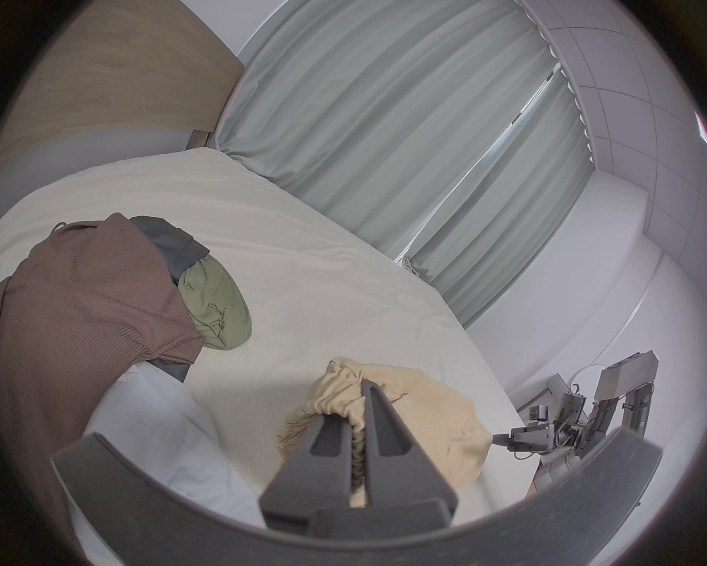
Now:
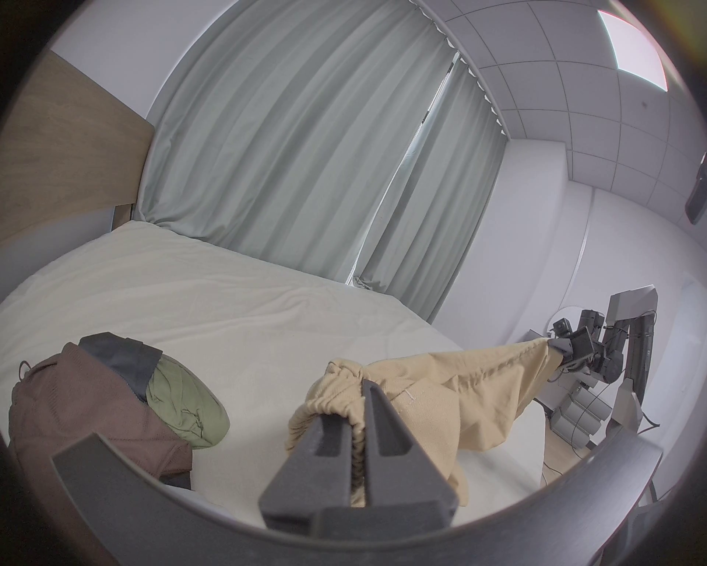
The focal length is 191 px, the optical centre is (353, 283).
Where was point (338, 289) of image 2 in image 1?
[386, 263]
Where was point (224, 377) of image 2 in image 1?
[259, 294]
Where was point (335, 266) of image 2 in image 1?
[389, 241]
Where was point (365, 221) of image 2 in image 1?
[431, 205]
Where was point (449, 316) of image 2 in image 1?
[484, 330]
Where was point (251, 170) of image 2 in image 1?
[332, 125]
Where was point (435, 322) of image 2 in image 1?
[471, 328]
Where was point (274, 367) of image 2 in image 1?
[310, 303]
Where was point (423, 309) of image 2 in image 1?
[463, 311]
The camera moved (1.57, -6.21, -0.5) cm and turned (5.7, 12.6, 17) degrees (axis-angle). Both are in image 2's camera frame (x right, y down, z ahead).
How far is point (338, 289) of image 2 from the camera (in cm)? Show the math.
Same point in image 1: (386, 263)
Lens distortion: small
With the camera's turn undone = (386, 263) rotated by (-5.7, -12.6, -17) degrees = (340, 280)
Disparity in y = 280 - 289 = -9 px, too small to triangulate
Estimated depth ≈ 119.4 cm
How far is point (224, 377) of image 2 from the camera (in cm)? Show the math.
Same point in image 1: (259, 294)
Lens distortion: too large to triangulate
Estimated depth ≈ 28.7 cm
